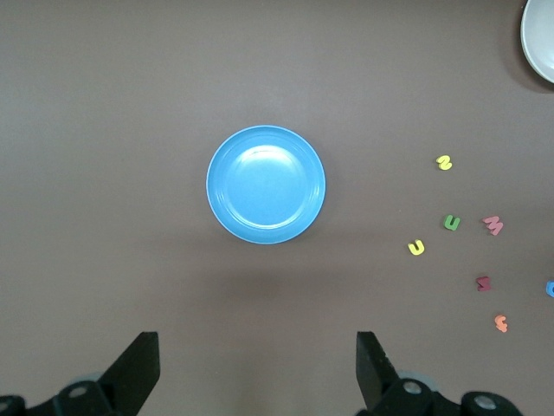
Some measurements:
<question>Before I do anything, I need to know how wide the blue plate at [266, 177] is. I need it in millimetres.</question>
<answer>197 mm</answer>
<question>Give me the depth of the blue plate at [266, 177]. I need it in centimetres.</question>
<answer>57 cm</answer>
